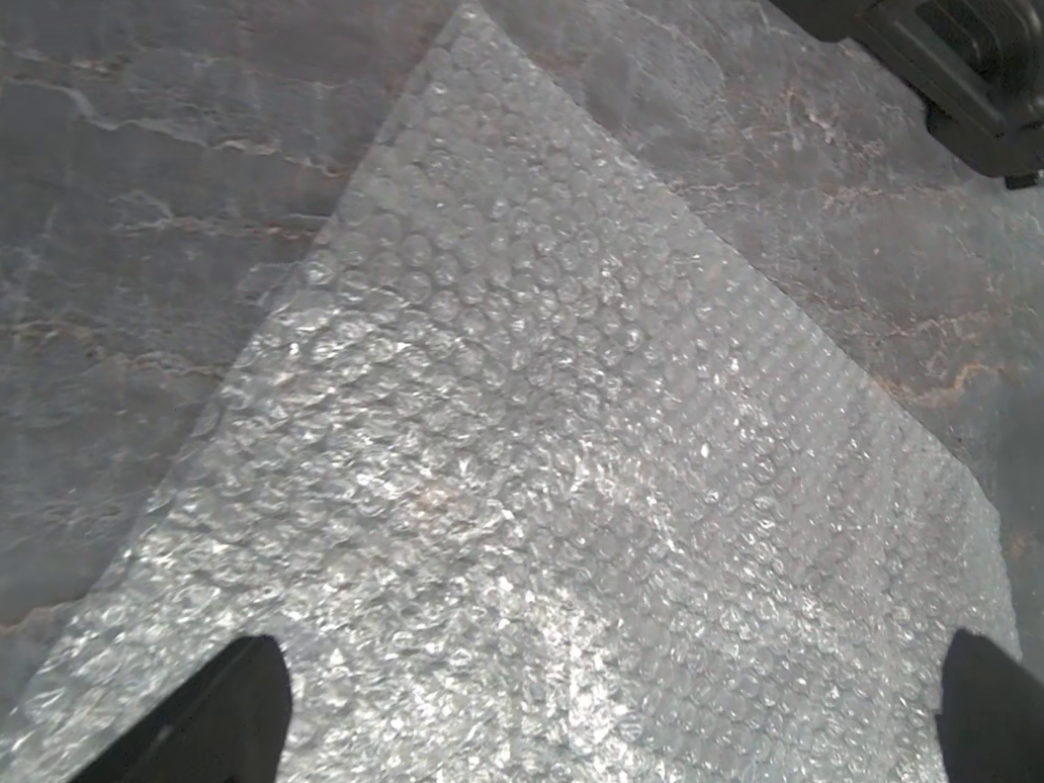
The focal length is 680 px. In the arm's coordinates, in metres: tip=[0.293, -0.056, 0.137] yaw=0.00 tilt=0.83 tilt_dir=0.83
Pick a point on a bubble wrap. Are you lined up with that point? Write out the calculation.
Bubble wrap: at (608, 555)
Spot straight below the gripper: (346, 535)
Error right in the image: about 0.091 m
Error up in the image: about -0.017 m
Image right, in the arm's axes = (cos(yaw), sin(yaw)) = (cos(0.00), sin(0.00)) = (1.000, 0.000)
Image up, in the arm's axes = (-sin(yaw), cos(yaw)) = (0.000, 1.000)
Move = error right * image right + error up * image up = 0.091 * (1.000, 0.000) + (-0.017) * (0.000, 1.000) = (0.091, -0.017) m
New position = tip + move = (0.293, -0.056) + (0.091, -0.017) = (0.384, -0.073) m
Length of the move = sqrt(0.091^2 + (-0.017)^2) = 0.093 m
Lined up (within 0.02 m)? 0.093 >= 0.02, so no
